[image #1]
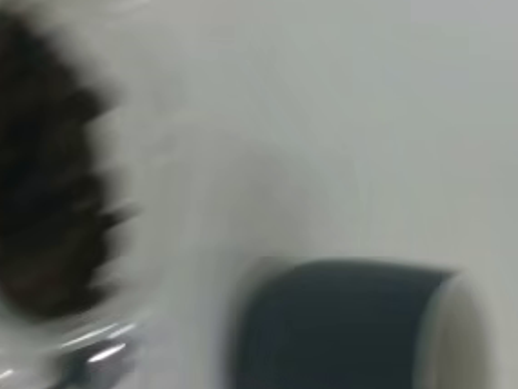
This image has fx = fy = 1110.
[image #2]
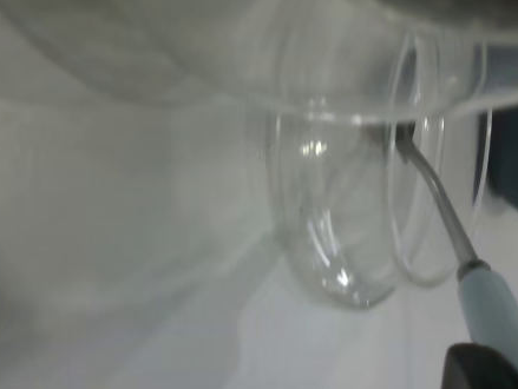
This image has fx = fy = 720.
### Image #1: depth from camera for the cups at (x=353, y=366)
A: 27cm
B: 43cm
B

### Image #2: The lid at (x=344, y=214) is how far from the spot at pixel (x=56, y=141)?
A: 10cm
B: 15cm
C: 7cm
A

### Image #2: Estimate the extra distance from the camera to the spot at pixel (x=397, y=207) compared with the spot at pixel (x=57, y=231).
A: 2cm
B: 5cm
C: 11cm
C

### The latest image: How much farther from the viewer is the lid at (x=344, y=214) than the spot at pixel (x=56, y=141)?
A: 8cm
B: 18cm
A

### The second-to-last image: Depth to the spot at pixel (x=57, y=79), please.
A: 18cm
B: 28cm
B

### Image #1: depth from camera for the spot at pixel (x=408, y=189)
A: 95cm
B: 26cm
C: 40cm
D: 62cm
D

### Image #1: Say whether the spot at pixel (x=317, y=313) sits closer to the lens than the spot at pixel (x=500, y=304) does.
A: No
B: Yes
B

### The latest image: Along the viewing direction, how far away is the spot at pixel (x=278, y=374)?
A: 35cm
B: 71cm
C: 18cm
C

